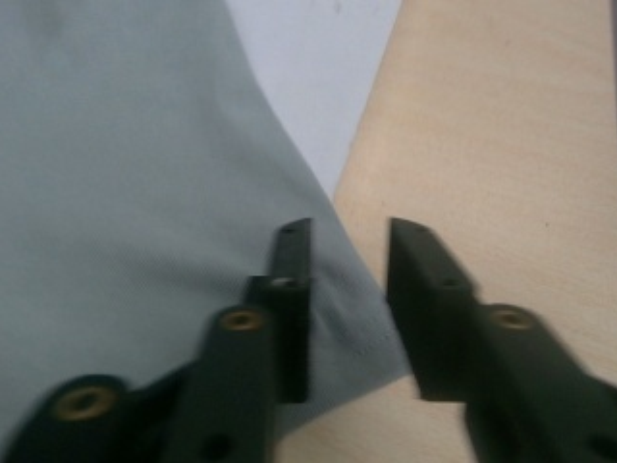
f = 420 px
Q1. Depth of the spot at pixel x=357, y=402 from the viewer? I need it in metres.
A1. 0.115 m

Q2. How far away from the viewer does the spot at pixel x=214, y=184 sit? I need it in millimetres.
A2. 125 mm

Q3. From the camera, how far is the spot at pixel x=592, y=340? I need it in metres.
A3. 0.146 m

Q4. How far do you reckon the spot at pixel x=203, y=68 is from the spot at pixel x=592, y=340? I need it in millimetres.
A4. 168 mm

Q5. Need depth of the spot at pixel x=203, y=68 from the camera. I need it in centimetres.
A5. 15.0 cm

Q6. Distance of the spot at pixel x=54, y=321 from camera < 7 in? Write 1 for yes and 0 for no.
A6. 1

